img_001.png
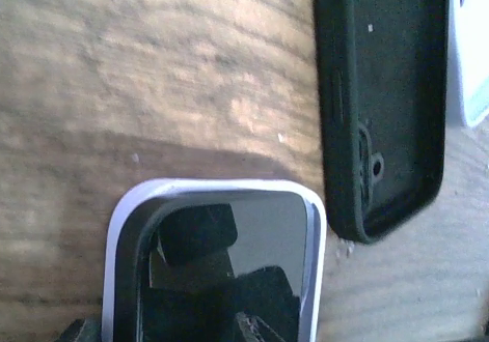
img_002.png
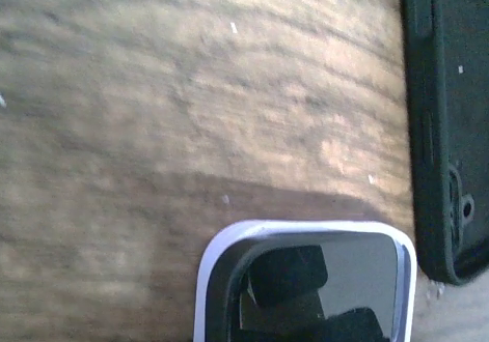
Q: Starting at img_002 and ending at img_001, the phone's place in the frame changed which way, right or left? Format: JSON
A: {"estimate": "left"}
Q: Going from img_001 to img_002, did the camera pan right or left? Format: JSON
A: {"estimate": "left"}
